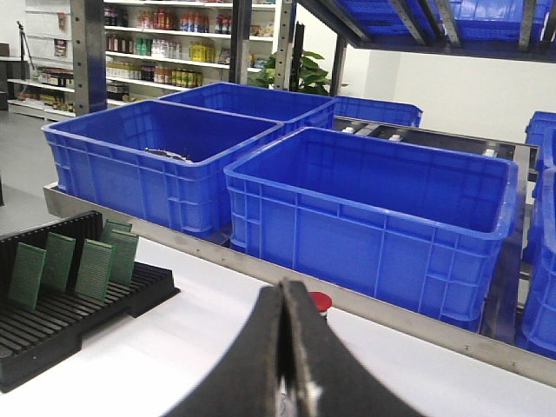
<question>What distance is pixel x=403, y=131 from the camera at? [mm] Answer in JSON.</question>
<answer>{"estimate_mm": 1531}</answer>
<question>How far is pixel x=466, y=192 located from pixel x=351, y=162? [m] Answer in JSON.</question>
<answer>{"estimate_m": 0.23}</answer>
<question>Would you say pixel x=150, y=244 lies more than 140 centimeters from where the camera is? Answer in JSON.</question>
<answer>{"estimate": false}</answer>
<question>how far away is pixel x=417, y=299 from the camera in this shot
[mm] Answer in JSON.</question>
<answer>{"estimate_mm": 616}</answer>
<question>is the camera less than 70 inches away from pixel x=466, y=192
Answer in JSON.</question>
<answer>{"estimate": true}</answer>
